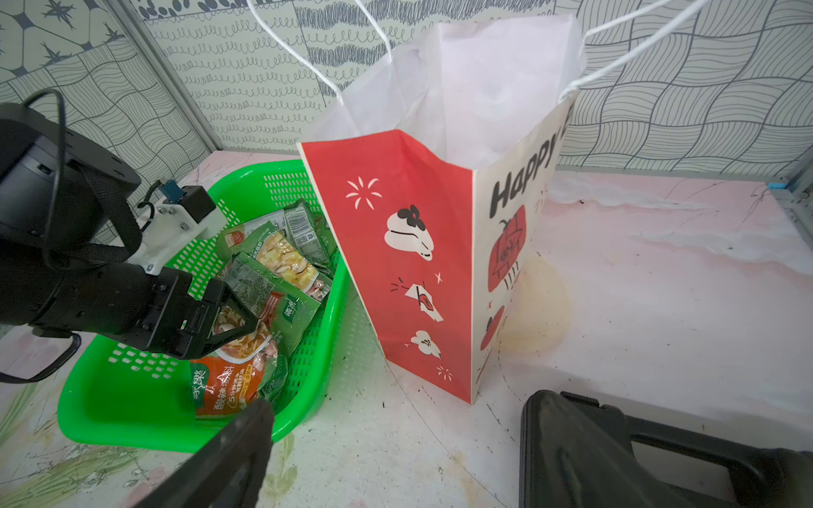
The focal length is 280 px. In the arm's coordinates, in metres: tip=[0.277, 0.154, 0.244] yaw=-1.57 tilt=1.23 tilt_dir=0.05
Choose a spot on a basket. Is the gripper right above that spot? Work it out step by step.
Basket: at (125, 401)
Where the gripper would land: (437, 494)
Error right in the picture ~ -0.307 m
Error up in the picture ~ 0.064 m
Picture right, in the arm's axes = (cos(yaw), sin(yaw)) = (cos(-1.57), sin(-1.57)) = (0.001, -1.000)
Picture up, in the arm's axes = (-sin(yaw), cos(yaw)) = (1.000, 0.001)
Move = error right * picture right + error up * picture up = -0.307 * (0.001, -1.000) + 0.064 * (1.000, 0.001) = (0.064, 0.307) m
Goal = tip + move = (0.277, 0.154) + (0.064, 0.307) = (0.341, 0.461) m
Length of the move = sqrt(0.064**2 + 0.307**2) = 0.314 m
Lined up (within 0.02 m)? 0.314 >= 0.02, so no
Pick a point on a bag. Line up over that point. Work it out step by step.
Bag: at (410, 175)
Where the gripper would land: (437, 494)
Error right in the picture ~ 0.005 m (as if seen from straight overhead; perspective puts the point's pixel left of the landing spot)
Error up in the picture ~ 0.105 m
Picture right, in the arm's axes = (cos(yaw), sin(yaw)) = (cos(-1.57), sin(-1.57)) = (0.001, -1.000)
Picture up, in the arm's axes = (-sin(yaw), cos(yaw)) = (1.000, 0.001)
Move = error right * picture right + error up * picture up = 0.005 * (0.001, -1.000) + 0.105 * (1.000, 0.001) = (0.105, -0.005) m
Goal = tip + move = (0.277, 0.154) + (0.105, -0.005) = (0.382, 0.149) m
Length of the move = sqrt(0.105**2 + (-0.005)**2) = 0.105 m
Lined up before the move (within 0.02 m)? 0.105 >= 0.02, so no
